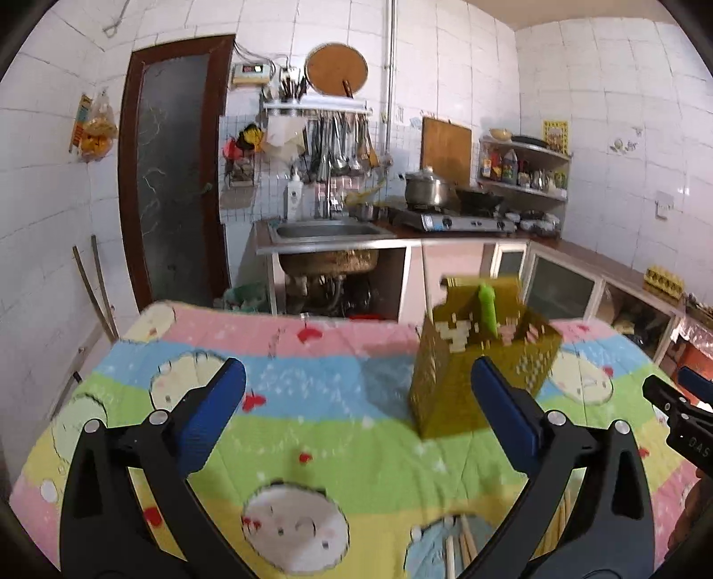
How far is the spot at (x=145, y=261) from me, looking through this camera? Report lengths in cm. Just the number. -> 125.2
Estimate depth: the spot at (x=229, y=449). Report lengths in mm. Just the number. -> 229
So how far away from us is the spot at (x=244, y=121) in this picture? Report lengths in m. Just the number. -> 1.179
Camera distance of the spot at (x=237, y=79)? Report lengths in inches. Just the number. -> 40.9
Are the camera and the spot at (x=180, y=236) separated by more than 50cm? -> Yes.
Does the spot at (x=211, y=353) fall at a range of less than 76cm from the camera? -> Yes.
